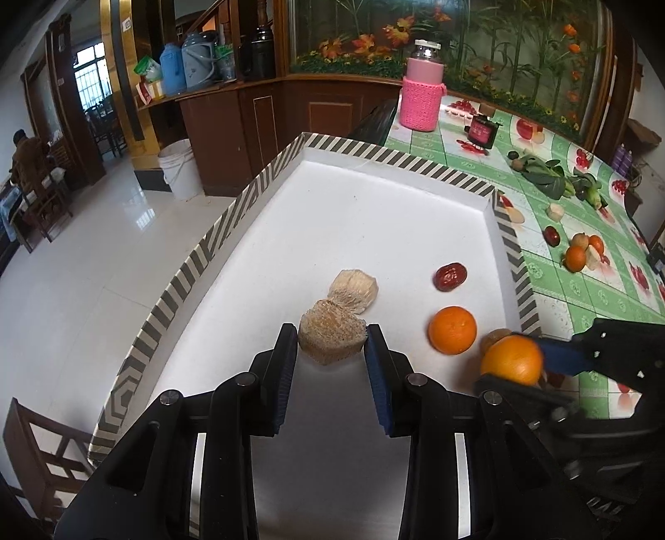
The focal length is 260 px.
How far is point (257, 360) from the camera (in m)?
0.092
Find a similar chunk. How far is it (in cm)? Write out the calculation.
Pixel: (355, 290)
Endpoints: (334, 278), (374, 301)
Apparent size = sqrt((374 - 334)^2 + (301 - 278)^2) = 46 px
Real size: about 2.7 cm
Depth = focal length * real size / apparent size = 260 * 2.7 / 46 = 15.3 cm
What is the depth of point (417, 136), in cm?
40.5
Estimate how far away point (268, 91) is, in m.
1.064
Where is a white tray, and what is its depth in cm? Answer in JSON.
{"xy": [374, 216], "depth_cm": 22.5}
